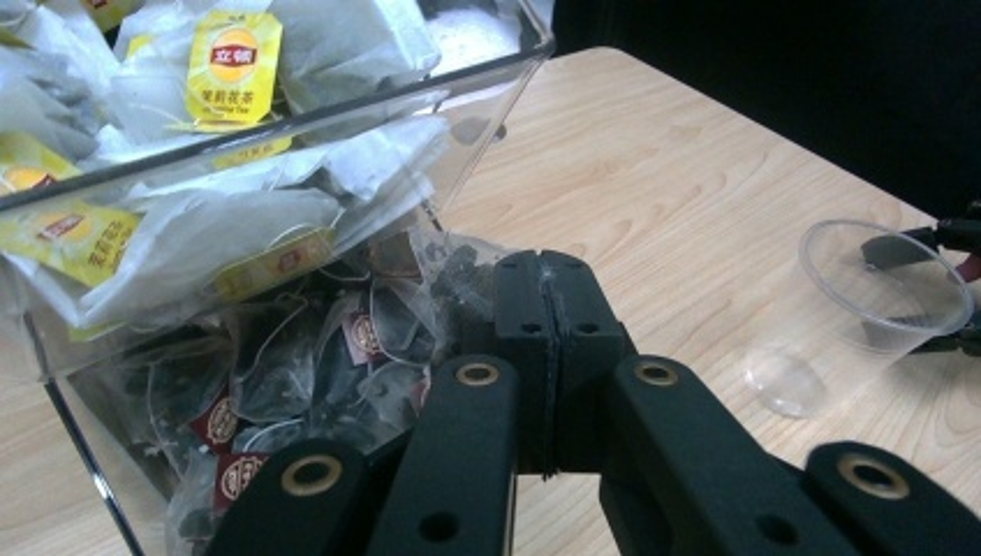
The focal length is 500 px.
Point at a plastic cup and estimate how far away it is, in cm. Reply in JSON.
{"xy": [873, 295], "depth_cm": 25.0}
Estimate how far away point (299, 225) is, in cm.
12.7
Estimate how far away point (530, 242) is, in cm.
36.1
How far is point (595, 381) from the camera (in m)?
0.082
